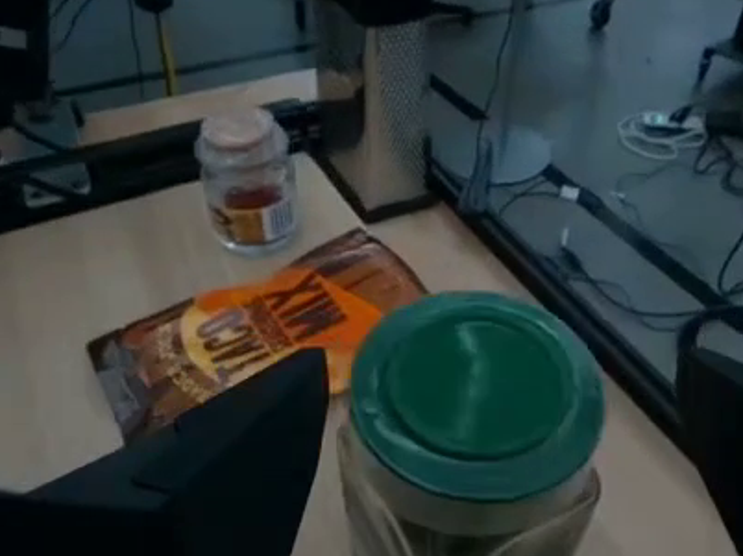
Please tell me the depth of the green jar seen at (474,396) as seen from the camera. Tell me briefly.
10 cm from the camera.

